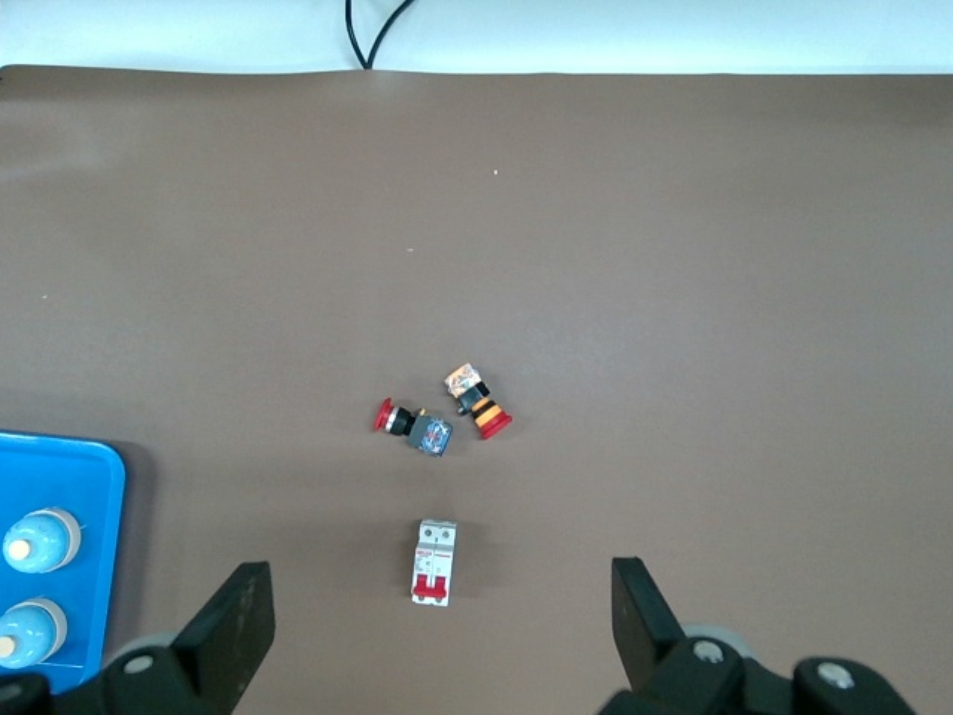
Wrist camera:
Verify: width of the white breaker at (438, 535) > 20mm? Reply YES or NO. YES.
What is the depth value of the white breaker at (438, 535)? 0.570m.
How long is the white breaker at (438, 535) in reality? 0.077m.
